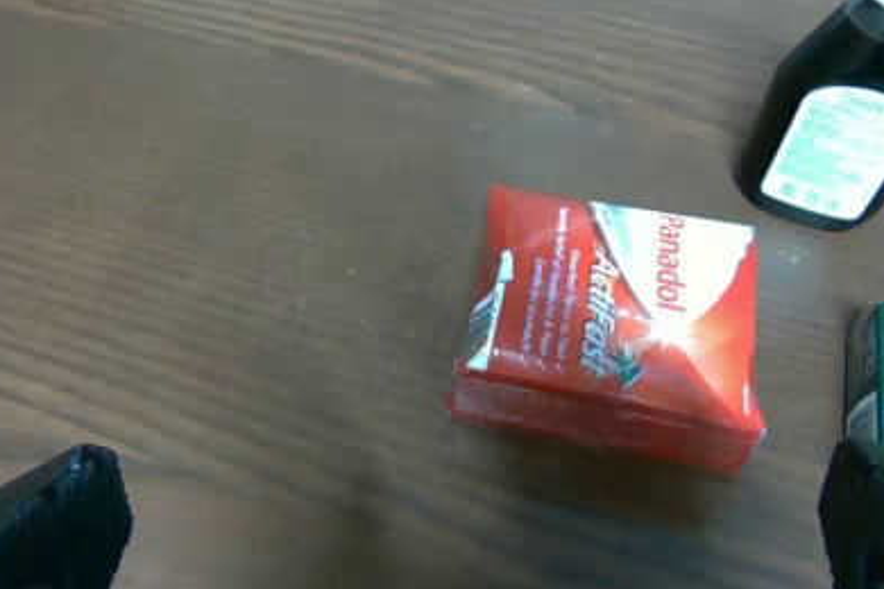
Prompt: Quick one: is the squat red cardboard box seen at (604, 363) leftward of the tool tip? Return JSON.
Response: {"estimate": false}

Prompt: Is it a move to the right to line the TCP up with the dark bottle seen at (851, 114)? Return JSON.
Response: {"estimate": true}

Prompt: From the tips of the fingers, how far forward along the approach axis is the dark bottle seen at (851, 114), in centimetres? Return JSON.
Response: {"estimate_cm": 15.2}

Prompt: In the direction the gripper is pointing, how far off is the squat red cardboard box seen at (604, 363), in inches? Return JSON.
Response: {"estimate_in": 3.6}

